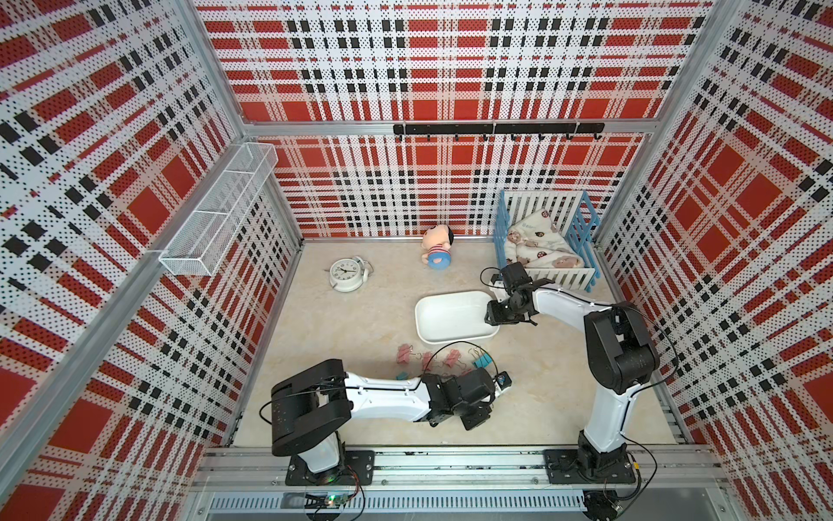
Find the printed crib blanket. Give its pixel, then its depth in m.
(536, 241), 1.191 m
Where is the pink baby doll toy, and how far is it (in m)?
(437, 239), 1.131 m
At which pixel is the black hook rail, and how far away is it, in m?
(399, 130), 0.899 m
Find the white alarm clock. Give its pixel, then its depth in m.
(347, 275), 1.075 m
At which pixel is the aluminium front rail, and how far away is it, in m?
(681, 467), 0.761 m
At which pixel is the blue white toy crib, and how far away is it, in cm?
(554, 235), 118.3 cm
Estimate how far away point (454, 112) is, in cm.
90.2
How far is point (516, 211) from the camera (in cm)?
114.6
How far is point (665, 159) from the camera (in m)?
0.92
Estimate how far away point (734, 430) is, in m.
0.71
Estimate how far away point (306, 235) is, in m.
1.28
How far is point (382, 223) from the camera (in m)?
1.26
